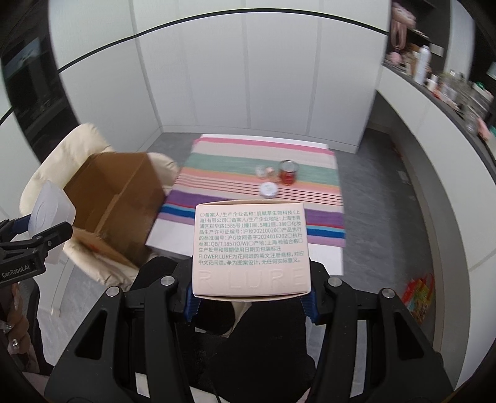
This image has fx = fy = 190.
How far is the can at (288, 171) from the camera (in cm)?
61.8
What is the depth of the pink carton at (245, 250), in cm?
8.3
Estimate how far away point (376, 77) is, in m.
0.869
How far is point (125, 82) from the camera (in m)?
1.052
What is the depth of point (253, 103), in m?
1.308
